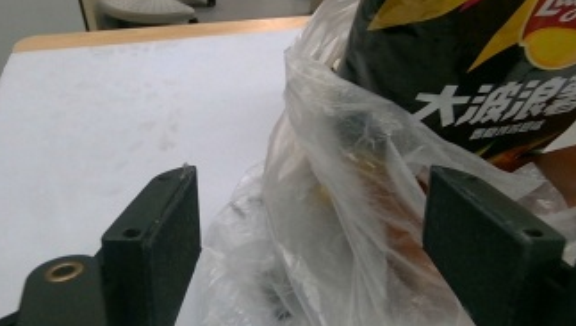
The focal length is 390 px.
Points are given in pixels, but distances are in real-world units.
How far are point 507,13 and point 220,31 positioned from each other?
0.395 m

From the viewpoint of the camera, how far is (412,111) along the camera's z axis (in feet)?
0.522

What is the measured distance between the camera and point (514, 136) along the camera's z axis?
0.190m

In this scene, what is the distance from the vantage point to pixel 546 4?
0.132m

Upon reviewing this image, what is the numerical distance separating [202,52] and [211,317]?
0.293 metres

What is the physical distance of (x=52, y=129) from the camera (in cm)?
28.4

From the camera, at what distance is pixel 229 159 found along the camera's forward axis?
27.8cm

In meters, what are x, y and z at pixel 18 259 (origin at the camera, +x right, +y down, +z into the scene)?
(-0.144, 0.051, 0.199)

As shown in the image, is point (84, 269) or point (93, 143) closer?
point (84, 269)

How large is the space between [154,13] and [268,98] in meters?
1.617

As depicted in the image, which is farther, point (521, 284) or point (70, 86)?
point (70, 86)

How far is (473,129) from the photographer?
17.4cm

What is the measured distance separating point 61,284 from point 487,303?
0.078 metres

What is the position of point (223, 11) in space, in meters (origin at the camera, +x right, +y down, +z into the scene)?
(-0.346, -0.810, 2.073)

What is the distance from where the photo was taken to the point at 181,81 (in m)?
0.354

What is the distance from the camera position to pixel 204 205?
242 millimetres

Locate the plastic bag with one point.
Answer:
(341, 252)
